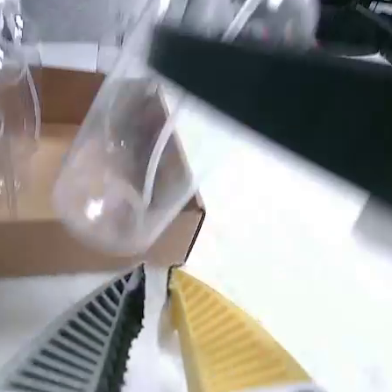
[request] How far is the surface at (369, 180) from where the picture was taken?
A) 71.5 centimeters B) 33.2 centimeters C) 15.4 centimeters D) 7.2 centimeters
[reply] D) 7.2 centimeters
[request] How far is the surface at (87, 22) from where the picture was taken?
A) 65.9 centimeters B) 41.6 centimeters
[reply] B) 41.6 centimeters
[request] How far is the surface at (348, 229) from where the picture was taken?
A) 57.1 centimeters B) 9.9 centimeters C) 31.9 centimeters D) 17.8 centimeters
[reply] C) 31.9 centimeters
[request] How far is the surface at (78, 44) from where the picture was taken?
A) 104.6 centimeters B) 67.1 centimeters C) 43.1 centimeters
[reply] C) 43.1 centimeters
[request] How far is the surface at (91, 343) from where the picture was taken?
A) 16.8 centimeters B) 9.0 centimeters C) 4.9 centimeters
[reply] B) 9.0 centimeters
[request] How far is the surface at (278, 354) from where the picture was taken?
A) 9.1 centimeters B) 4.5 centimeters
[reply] A) 9.1 centimeters
